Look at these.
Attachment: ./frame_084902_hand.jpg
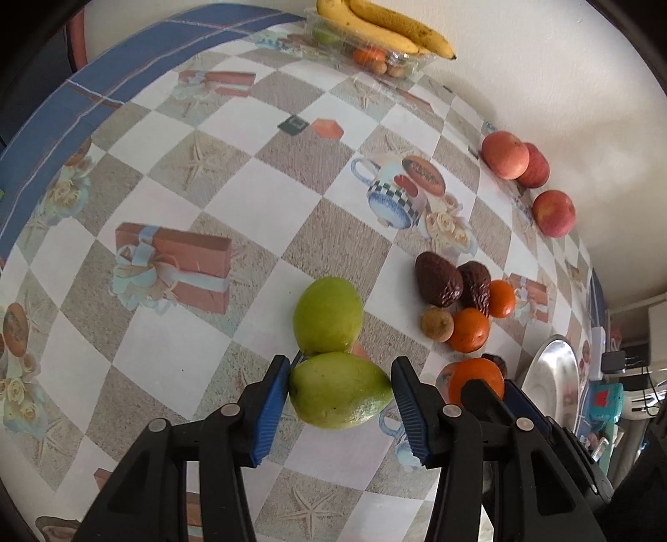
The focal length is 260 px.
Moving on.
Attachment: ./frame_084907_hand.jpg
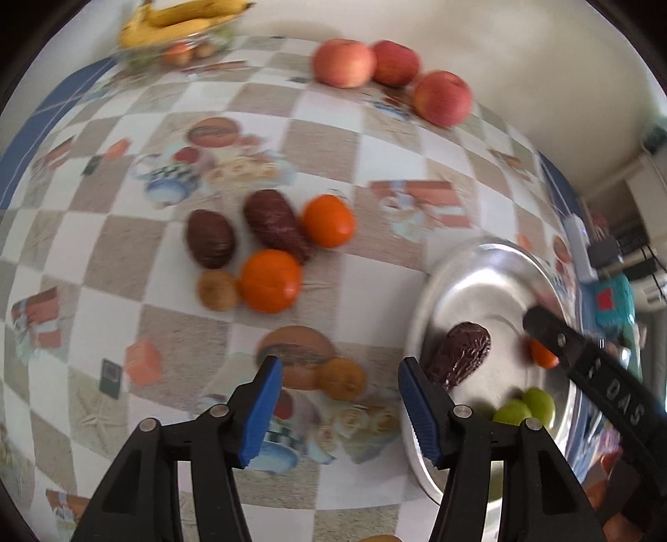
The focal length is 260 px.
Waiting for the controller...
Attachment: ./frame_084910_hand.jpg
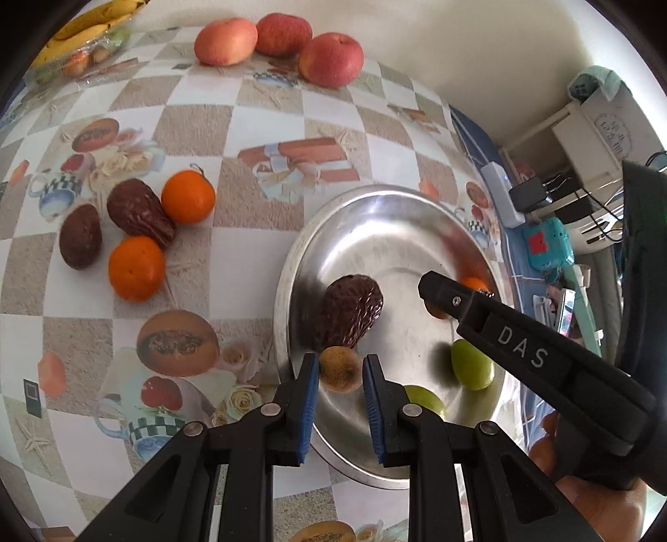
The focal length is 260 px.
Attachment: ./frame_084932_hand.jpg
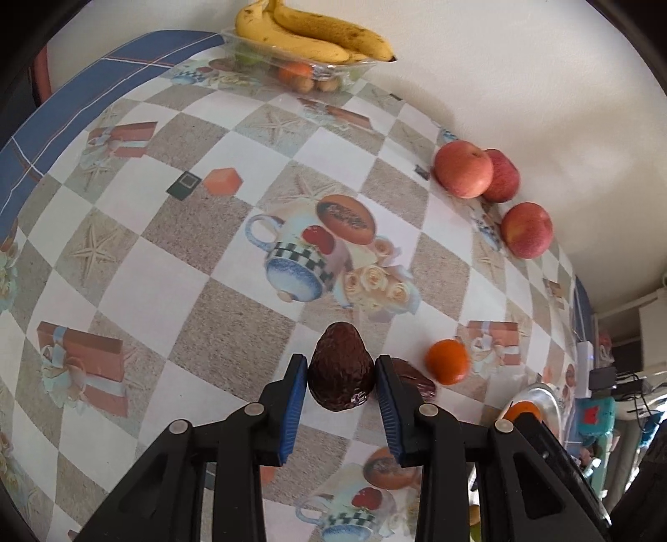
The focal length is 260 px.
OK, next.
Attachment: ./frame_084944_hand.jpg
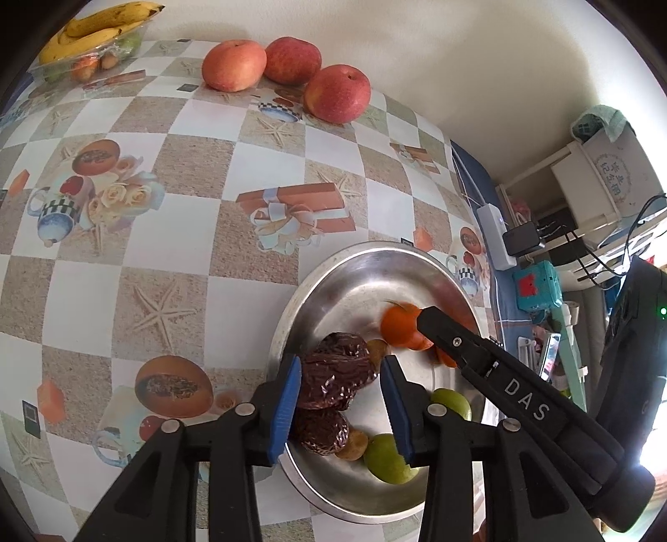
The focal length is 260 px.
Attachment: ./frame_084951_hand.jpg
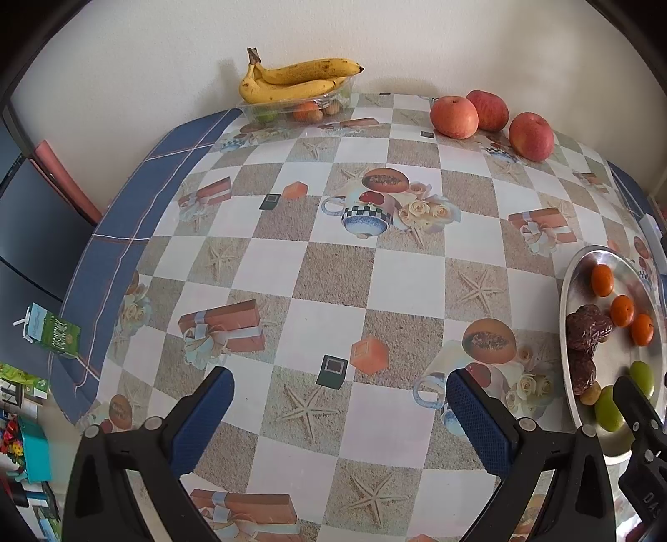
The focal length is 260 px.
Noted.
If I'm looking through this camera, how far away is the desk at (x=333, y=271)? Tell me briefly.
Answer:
About 22.1 centimetres from the camera.
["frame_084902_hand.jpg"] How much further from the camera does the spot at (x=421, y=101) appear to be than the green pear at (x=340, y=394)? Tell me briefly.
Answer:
By about 15.6 centimetres.
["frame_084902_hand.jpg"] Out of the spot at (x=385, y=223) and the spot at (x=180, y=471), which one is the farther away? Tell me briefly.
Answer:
The spot at (x=385, y=223).
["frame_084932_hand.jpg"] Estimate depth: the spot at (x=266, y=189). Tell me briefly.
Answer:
Maybe 17.5 centimetres.
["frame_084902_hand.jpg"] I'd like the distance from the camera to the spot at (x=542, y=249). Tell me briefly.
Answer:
It's 27.3 centimetres away.
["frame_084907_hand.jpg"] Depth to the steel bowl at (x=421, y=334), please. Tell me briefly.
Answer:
13.8 centimetres.
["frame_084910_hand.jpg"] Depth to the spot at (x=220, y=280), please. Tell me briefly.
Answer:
Close to 14.2 centimetres.
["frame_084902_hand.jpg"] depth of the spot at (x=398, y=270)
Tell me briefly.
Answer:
The depth is 18.7 centimetres.
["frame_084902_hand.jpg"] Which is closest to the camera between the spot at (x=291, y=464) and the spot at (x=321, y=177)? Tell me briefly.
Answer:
Pretty sure it's the spot at (x=291, y=464).
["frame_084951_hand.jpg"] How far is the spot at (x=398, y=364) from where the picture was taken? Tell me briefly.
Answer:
Depth: 18.1 centimetres.
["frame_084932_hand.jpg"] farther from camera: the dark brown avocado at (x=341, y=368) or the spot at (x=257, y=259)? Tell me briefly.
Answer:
The spot at (x=257, y=259) is further.
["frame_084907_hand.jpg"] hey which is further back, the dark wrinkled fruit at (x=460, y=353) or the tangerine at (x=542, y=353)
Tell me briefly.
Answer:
The tangerine is further.
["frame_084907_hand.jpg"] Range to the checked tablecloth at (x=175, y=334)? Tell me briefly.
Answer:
Close to 13.1 centimetres.
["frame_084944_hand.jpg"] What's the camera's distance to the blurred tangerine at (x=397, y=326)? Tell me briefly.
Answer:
It's about 19.7 centimetres away.
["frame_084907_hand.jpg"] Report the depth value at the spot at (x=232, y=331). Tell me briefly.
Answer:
14.1 centimetres.
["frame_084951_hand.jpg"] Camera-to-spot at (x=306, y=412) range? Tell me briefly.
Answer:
17.6 centimetres.
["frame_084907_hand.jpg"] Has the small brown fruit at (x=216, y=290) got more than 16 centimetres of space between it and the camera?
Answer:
no
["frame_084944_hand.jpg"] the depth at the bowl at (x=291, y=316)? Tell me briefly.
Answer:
I'd estimate 14.0 centimetres.
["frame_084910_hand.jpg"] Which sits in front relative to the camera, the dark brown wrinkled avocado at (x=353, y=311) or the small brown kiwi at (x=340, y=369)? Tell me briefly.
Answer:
That would be the small brown kiwi.
